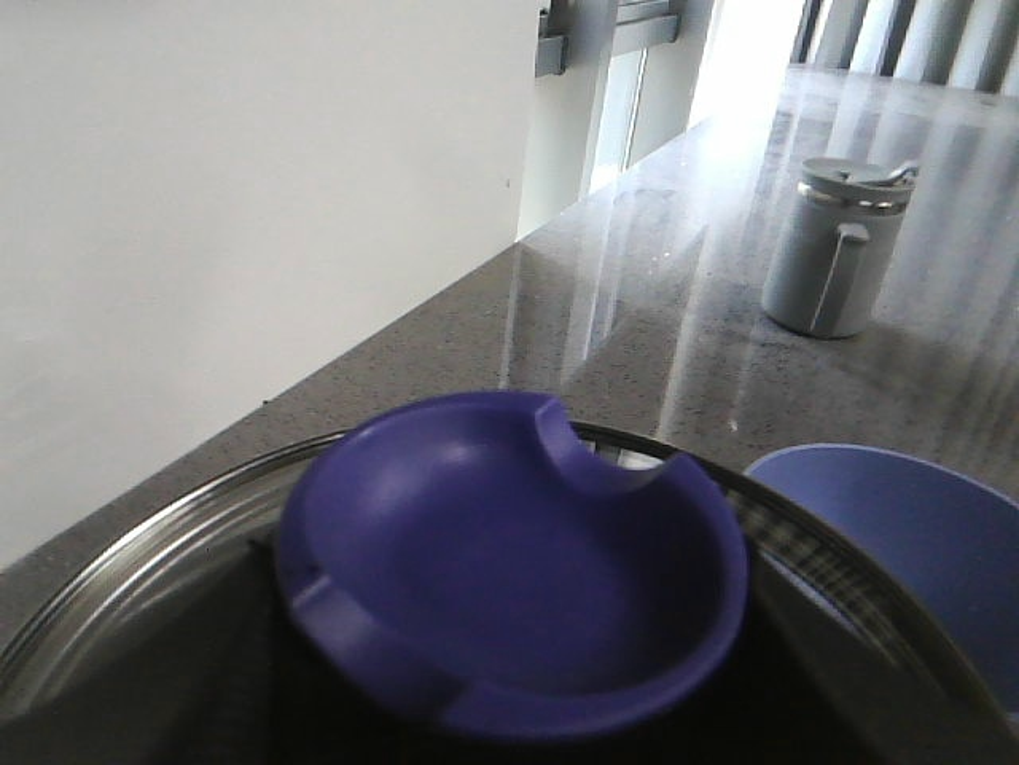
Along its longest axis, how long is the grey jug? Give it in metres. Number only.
0.139
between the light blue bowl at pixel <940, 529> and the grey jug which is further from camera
grey jug
